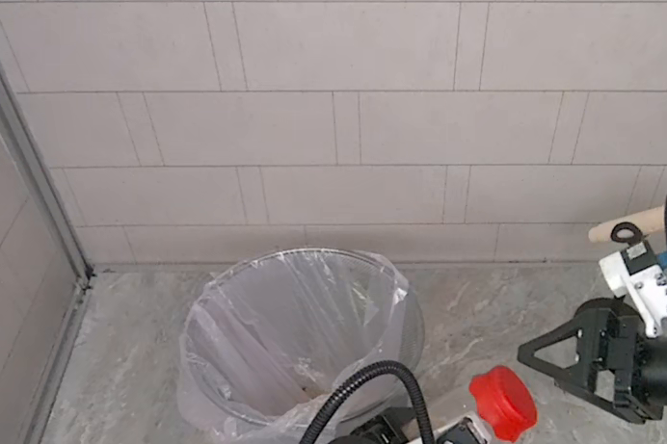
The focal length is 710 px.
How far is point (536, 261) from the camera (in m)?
1.270
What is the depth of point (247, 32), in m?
0.949
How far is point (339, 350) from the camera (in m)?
0.904
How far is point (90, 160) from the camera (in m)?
1.100
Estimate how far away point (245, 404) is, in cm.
70.9
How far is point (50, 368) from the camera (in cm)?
114.0
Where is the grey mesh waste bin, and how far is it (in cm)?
(267, 339), 89.5 cm
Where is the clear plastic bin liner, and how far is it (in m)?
(265, 339), 0.889 m
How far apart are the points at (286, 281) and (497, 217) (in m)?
0.468
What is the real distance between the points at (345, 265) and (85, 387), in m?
0.476
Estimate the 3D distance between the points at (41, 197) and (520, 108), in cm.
74.7
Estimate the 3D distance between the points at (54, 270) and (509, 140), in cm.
76.4
